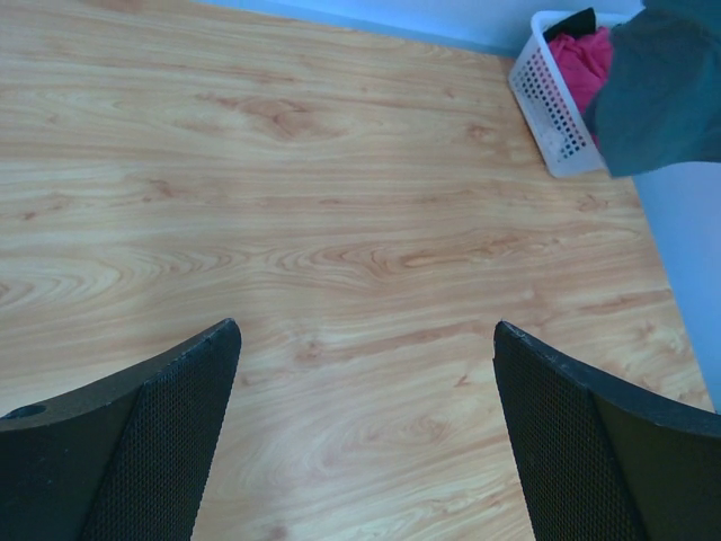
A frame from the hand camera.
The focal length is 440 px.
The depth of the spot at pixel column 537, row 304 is 627mm.
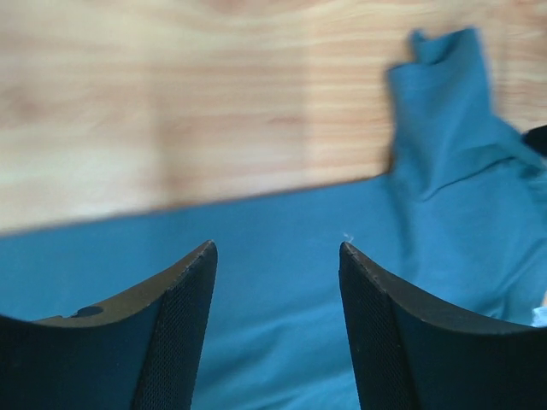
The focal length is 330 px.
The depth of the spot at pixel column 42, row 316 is 240mm.
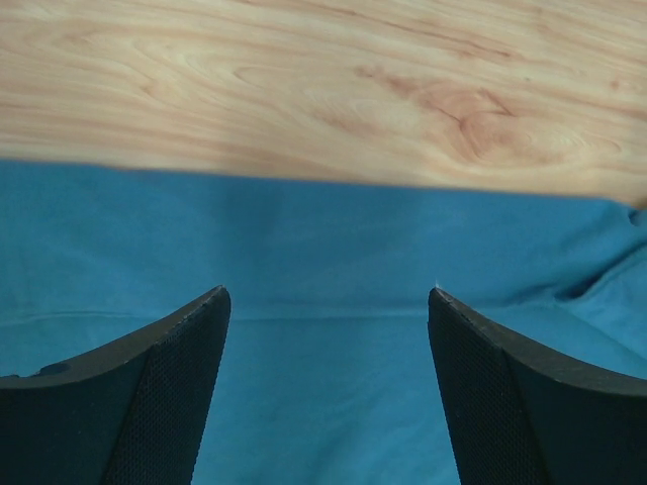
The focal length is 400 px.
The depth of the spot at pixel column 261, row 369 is 281mm.
